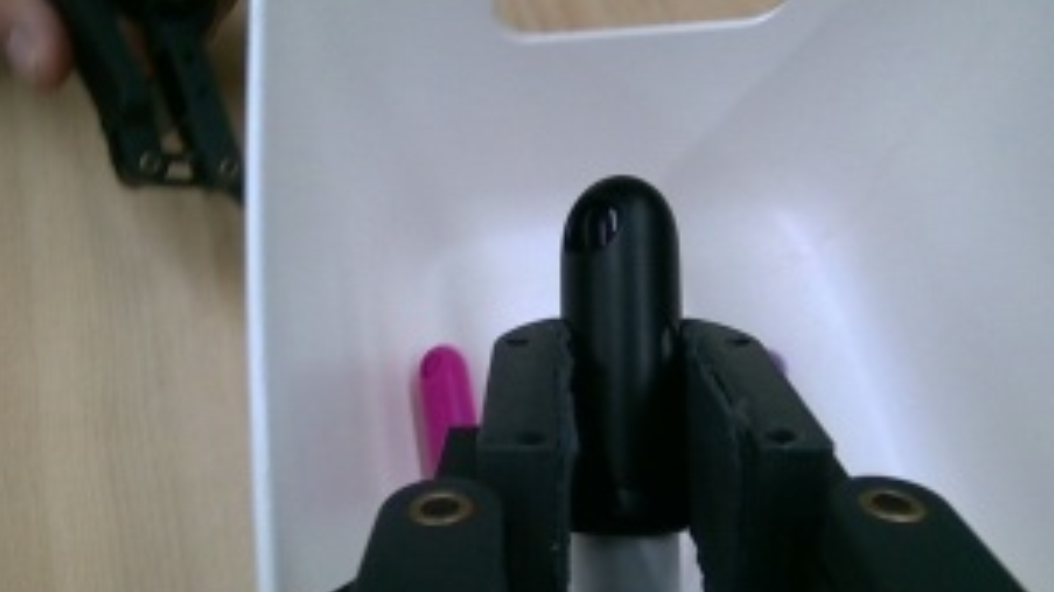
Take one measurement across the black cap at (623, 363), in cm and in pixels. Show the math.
Physical size: about 4.7 cm
Edges: (614, 176), (632, 533)
Size in the image = sqrt((632 - 614)^2 + (533 - 176)^2) = 357 px
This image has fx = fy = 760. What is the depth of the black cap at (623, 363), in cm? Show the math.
Depth = focal length * physical size / size in the image = 760 * 4.7 / 357 = 10.0 cm
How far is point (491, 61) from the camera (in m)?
0.205
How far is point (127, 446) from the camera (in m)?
0.237
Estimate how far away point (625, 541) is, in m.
0.091
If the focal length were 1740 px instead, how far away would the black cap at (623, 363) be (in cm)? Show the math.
Depth = focal length * physical size / size in the image = 1740 * 4.7 / 357 = 22.9 cm
